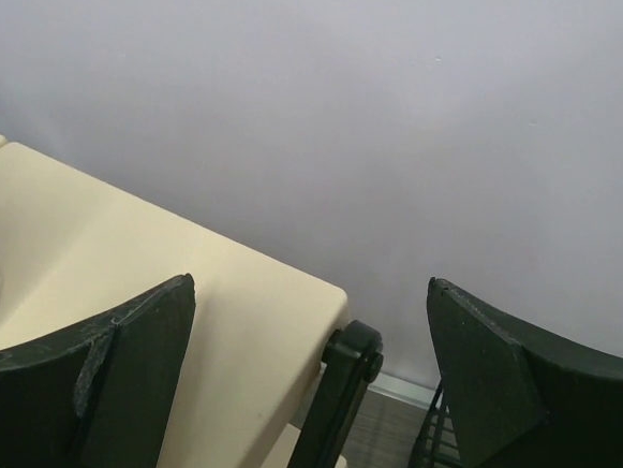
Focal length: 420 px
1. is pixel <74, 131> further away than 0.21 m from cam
Yes.
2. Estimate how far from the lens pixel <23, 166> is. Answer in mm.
~227 mm.
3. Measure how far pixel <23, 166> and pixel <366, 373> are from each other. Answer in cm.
~21 cm.
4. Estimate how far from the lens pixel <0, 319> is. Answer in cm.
~16 cm.
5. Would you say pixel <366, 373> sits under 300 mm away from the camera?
Yes.
